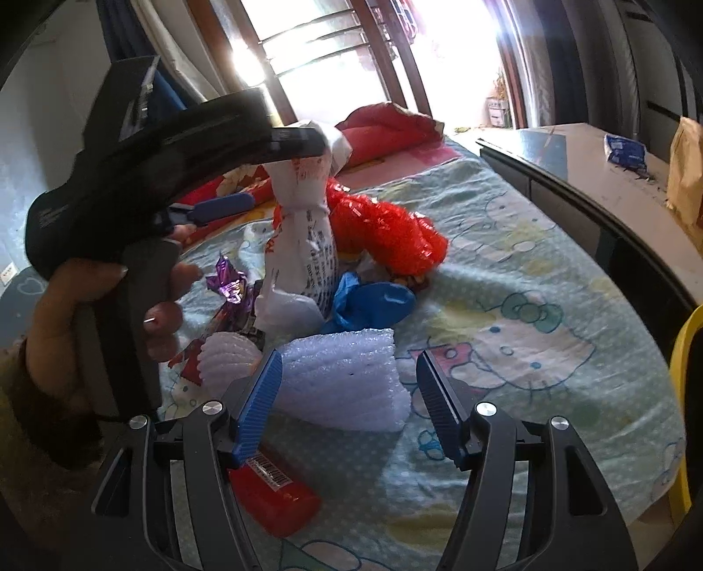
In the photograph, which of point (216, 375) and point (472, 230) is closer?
point (216, 375)

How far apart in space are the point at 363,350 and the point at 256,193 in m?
0.47

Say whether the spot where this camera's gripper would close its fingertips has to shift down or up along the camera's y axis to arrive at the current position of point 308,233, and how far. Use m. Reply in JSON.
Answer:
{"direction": "up", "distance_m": 0.070}

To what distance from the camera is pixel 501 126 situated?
210.1cm

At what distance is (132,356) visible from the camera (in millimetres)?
95

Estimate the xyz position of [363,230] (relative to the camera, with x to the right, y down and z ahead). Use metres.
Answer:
(0.010, -0.042, 0.191)

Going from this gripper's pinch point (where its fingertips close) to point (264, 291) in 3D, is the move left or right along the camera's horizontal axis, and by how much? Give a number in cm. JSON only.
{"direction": "left", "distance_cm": 5.3}

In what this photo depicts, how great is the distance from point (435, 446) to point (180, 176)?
0.17m

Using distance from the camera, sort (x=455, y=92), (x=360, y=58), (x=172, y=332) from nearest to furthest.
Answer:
(x=172, y=332), (x=360, y=58), (x=455, y=92)

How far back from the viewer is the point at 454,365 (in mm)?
143

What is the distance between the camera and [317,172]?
0.16m

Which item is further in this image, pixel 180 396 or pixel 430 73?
pixel 430 73

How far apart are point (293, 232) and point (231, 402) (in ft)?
0.37

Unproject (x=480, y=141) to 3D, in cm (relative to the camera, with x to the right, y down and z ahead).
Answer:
(48.0, -54.0, 79.6)

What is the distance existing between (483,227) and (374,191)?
154 millimetres

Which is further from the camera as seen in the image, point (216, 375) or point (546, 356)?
point (216, 375)

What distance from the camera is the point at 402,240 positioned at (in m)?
0.19

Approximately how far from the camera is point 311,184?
165 millimetres

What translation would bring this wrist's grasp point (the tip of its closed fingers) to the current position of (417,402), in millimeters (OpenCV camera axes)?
(36, 27, 8)

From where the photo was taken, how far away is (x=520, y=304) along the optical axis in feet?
0.51

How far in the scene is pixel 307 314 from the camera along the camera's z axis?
0.493 feet

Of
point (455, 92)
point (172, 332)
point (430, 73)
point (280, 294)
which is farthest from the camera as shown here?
point (455, 92)

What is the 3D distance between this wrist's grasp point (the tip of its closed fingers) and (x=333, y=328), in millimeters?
27

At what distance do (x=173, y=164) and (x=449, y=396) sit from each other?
0.432ft

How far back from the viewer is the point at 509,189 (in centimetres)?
25.9

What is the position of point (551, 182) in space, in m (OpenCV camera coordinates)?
(0.519, -0.275, 0.510)

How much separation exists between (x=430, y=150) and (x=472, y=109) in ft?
8.51
